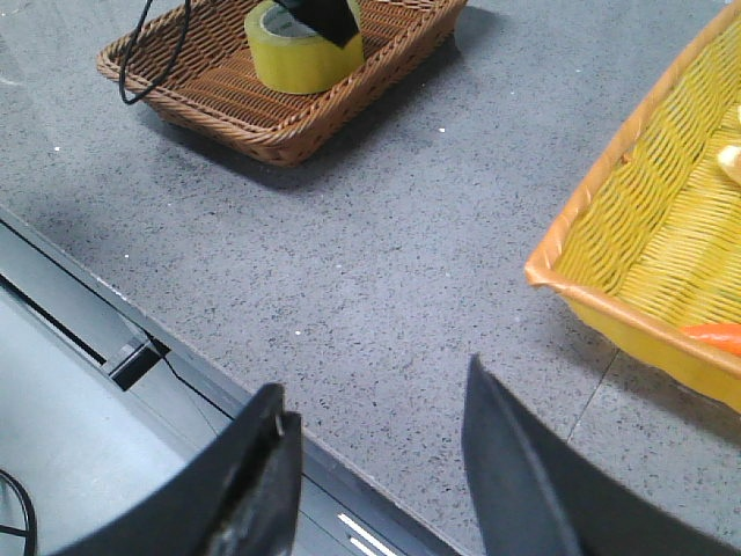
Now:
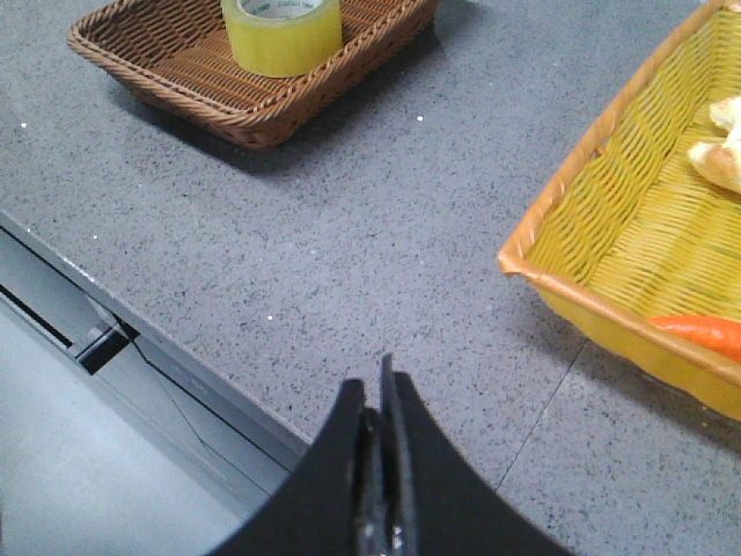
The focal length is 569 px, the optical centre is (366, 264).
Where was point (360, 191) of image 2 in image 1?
[384, 204]
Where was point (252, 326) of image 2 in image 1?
[281, 341]
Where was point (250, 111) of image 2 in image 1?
[275, 129]
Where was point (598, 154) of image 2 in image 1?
[624, 161]
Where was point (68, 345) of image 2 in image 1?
[102, 363]
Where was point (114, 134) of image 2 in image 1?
[143, 155]
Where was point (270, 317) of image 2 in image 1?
[298, 333]
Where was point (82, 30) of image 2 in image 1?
[111, 55]
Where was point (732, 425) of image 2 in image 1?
out of view
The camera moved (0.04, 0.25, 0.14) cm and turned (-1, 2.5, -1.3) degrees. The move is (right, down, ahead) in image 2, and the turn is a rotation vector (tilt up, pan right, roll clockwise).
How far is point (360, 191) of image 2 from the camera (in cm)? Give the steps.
Same point in image 1: (384, 204)
Lens distortion: small
Without the rotation = (384, 204) rotated by (1, -2.5, 1.3) degrees = (361, 194)
Parallax in y = 194 - 191 = 3 px, too small to triangulate
Estimated depth ≈ 45.4 cm
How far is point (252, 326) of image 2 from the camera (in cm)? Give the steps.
Same point in image 1: (281, 341)
Lens distortion: small
Without the rotation = (281, 341) rotated by (1, -2.5, 1.3) degrees = (254, 329)
Parallax in y = 329 - 326 = 3 px, too small to triangulate
Estimated depth ≈ 37.7 cm
